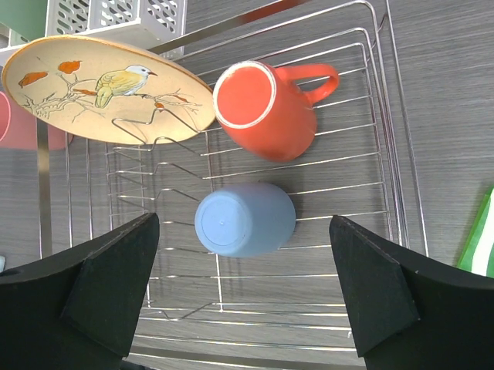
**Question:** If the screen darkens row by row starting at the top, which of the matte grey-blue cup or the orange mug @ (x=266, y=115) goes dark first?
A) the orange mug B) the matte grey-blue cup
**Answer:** A) the orange mug

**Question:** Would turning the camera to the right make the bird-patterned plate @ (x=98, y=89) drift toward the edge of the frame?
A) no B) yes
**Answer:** B) yes

